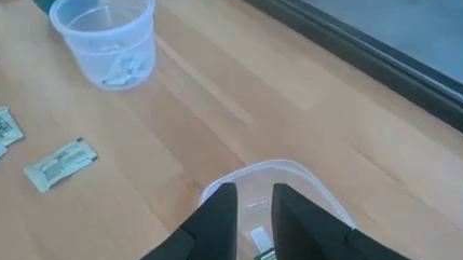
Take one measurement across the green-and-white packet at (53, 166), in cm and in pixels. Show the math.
True span ≈ 6.3 cm
Endpoints: (31, 181), (89, 145)
Apparent span = sqrt((89 - 31)^2 + (181 - 145)^2) = 68 px
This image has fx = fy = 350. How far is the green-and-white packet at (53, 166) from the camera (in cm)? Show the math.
Depth = focal length * true span / apparent span = 350 * 6.3 / 68 = 32.4 cm
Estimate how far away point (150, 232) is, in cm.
29.6
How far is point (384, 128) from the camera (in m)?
0.36
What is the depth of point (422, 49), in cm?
188.7
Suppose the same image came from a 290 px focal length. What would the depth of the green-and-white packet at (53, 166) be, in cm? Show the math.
Depth = focal length * true span / apparent span = 290 * 6.3 / 68 = 26.9 cm
